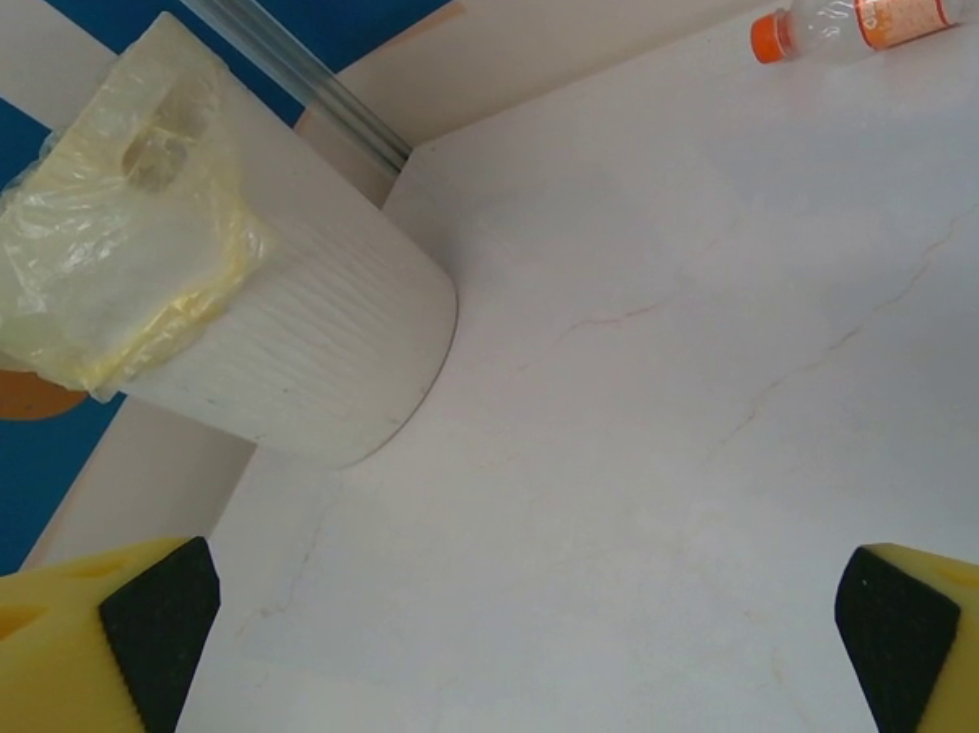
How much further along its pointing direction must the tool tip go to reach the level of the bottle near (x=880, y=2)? 337 millimeters
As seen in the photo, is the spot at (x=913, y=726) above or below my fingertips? below
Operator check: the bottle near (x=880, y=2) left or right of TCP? right
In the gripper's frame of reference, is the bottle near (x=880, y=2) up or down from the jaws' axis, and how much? up 84 millimeters
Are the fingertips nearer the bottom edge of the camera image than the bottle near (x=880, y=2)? yes
